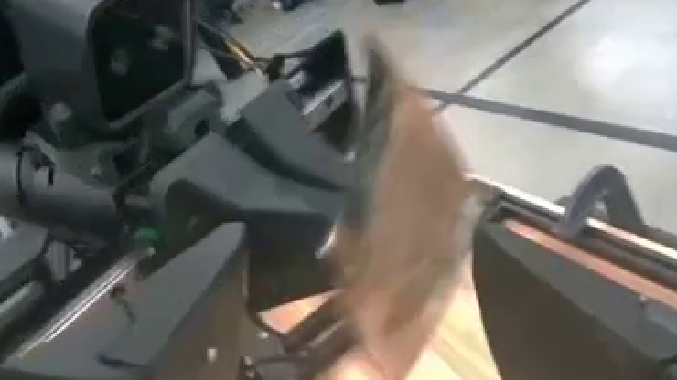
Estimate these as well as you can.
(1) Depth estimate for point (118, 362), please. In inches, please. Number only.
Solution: 2.3
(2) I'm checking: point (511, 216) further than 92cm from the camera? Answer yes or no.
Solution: No
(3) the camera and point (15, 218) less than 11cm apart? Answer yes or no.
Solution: No
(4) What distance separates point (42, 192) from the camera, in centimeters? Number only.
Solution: 20.9
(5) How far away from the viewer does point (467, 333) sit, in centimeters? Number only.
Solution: 60.0
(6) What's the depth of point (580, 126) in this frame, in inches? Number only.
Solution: 90.5
